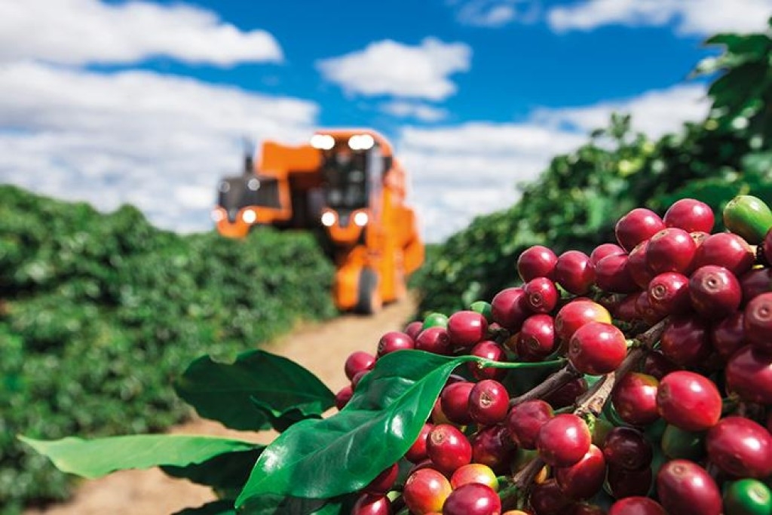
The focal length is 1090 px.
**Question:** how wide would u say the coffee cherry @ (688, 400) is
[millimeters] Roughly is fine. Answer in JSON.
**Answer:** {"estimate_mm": 12}

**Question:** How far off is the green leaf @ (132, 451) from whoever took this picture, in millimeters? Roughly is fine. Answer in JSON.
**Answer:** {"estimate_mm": 329}

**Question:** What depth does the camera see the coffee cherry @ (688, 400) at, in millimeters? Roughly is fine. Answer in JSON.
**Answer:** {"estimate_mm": 229}

